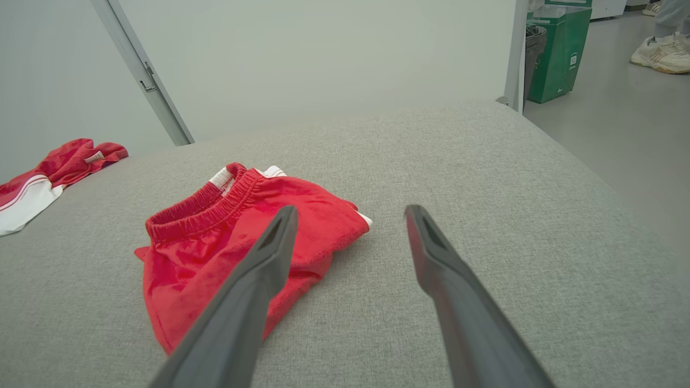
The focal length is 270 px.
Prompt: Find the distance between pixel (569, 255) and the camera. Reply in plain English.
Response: Maybe 20.2 centimeters.

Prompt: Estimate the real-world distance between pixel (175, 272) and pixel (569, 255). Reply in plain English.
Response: It comes to 29.8 centimeters.

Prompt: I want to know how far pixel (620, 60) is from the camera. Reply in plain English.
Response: Looks like 152.3 centimeters.

